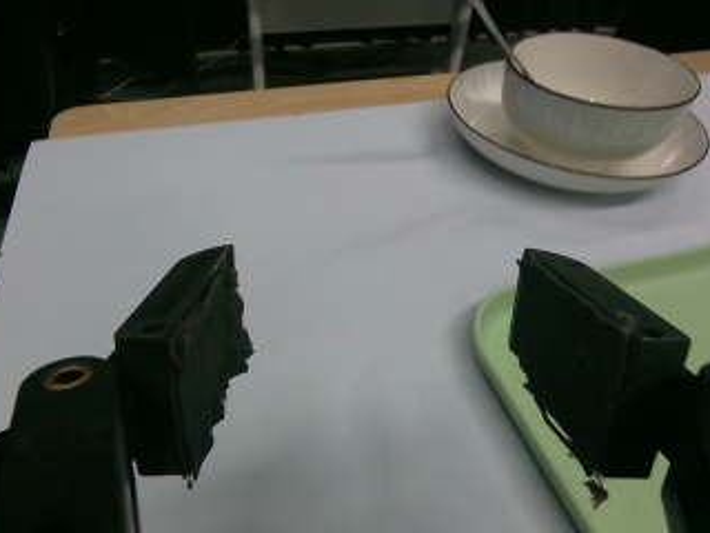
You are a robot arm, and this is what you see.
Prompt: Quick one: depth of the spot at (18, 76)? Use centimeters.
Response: 118.5 cm

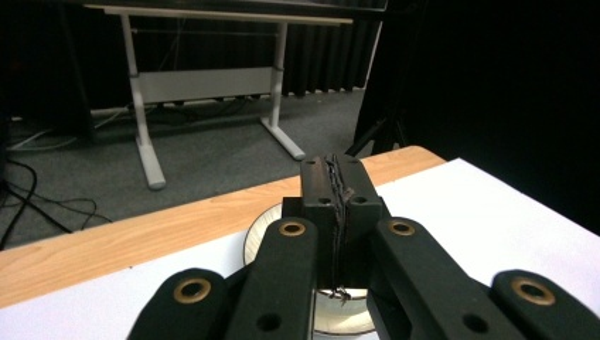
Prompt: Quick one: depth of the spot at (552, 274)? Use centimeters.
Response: 38.8 cm

